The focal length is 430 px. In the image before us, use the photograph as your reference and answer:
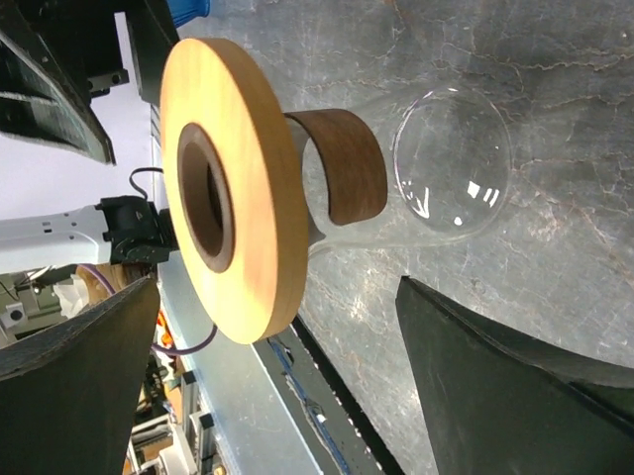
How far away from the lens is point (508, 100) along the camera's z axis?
0.693ft

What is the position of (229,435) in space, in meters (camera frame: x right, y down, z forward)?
(-0.165, 0.372, 0.784)

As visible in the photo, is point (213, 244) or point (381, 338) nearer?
point (213, 244)

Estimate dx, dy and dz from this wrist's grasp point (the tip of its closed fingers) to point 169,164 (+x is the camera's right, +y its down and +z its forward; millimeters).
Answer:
(-57, -53, 52)

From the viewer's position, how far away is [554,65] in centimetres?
19.1

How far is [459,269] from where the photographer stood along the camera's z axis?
10.15 inches

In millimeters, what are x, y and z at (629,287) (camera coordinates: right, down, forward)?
(129, 21, 186)

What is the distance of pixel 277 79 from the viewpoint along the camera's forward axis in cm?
38.3

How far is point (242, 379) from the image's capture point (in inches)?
25.30

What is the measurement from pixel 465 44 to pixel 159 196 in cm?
74.8

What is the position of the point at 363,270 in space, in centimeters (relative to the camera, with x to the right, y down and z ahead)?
(3.5, 2.6, 33.7)

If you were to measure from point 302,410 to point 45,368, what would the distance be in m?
0.44

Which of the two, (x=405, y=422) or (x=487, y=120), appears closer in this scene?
(x=487, y=120)

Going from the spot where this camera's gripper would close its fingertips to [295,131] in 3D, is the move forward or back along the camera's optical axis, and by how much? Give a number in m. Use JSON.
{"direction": "forward", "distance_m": 0.022}

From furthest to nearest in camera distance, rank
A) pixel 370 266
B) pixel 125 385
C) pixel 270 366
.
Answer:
pixel 270 366
pixel 370 266
pixel 125 385

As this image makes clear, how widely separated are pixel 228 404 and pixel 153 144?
1.694ft

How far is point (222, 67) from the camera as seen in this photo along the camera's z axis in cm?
12.8

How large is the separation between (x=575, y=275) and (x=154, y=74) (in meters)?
0.25

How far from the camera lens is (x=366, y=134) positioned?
0.18 m

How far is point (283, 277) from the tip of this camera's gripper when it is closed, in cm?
2.0

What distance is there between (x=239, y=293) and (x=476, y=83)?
0.530ft

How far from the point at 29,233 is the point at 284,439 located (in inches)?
15.75

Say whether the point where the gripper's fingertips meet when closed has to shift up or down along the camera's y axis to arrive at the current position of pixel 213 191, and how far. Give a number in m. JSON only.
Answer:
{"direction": "up", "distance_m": 0.038}

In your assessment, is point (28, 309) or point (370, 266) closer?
point (370, 266)

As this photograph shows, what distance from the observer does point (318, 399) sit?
1.461ft

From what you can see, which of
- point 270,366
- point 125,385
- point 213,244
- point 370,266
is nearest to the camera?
point 125,385

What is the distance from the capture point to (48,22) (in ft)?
0.73
